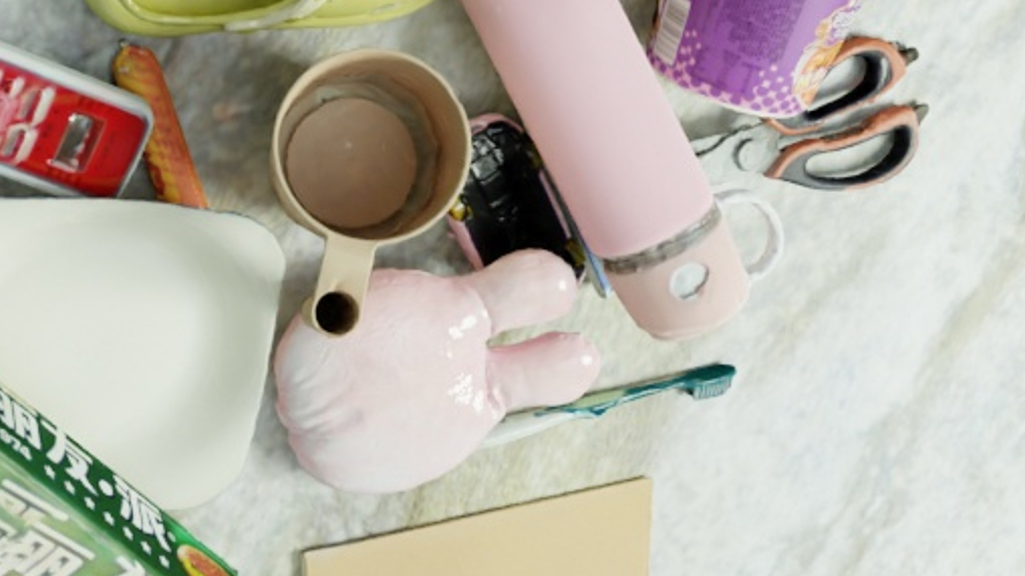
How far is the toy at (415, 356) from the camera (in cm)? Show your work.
Edge pixels: (283, 430), (581, 290)
True size ~ 16.1 cm
Apparent size = sqrt((581 - 283)**2 + (430 - 290)**2) = 329 px
Focal length ~ 1850 px
Depth = focal length * true size / apparent size = 1850 * 16.1 / 329 = 90.5 cm
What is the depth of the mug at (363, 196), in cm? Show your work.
Edge pixels: (346, 51), (346, 334)
True size ~ 12.6 cm
Apparent size = 334 - 51 = 283 px
Depth = focal length * true size / apparent size = 1850 * 12.6 / 283 = 82.4 cm
